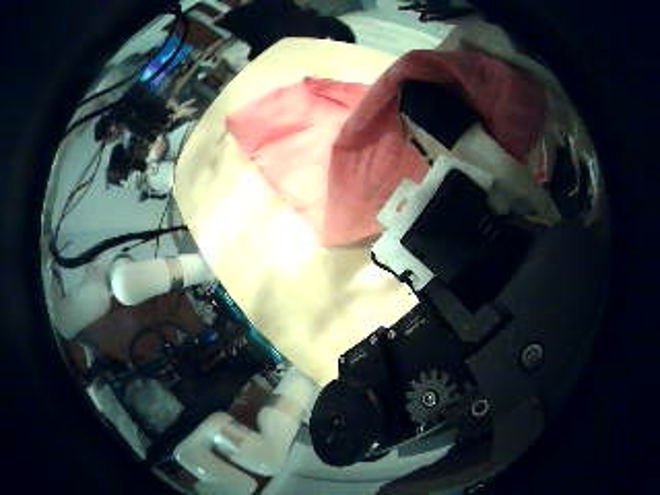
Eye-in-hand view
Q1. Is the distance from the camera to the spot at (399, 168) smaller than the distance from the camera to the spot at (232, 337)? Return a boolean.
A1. True

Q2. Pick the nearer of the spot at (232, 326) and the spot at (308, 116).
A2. It's the spot at (308, 116).

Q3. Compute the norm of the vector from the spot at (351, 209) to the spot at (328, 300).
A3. Approximately 0.176 m.

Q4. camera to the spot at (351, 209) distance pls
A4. It's 0.256 m away.

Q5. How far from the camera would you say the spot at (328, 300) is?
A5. It's 0.292 m away.

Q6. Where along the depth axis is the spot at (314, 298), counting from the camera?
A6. Somewhere near 0.300 m.

